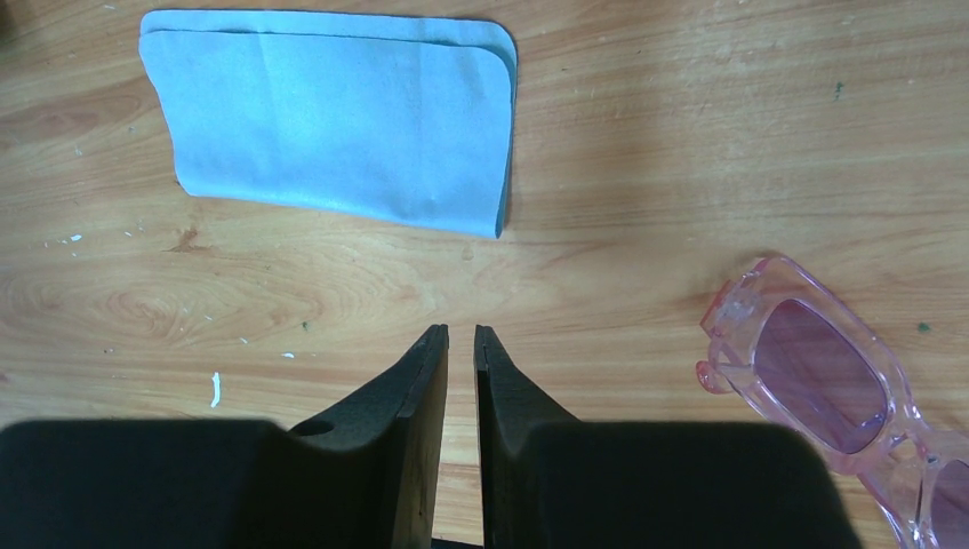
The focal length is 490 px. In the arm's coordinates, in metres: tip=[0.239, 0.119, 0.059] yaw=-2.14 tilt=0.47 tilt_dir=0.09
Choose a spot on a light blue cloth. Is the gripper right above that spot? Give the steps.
Light blue cloth: at (337, 111)
Going straight down, the gripper lands at: (499, 271)
Error right in the image ≈ -0.058 m
Error up in the image ≈ 0.057 m
Image right, in the arm's axes = (cos(yaw), sin(yaw)) = (cos(-2.14), sin(-2.14)) = (-0.539, -0.842)
Image up, in the arm's axes = (-sin(yaw), cos(yaw)) = (0.842, -0.539)
Move = error right × image right + error up × image up = -0.058 × (-0.539, -0.842) + 0.057 × (0.842, -0.539) = (0.079, 0.018) m
New position = tip + move = (0.239, 0.119) + (0.079, 0.018) = (0.318, 0.137) m
Distance to move = √(0.079² + 0.018²) = 0.081 m
Lined up (within 0.02 m)? 0.081 ≥ 0.02, so no
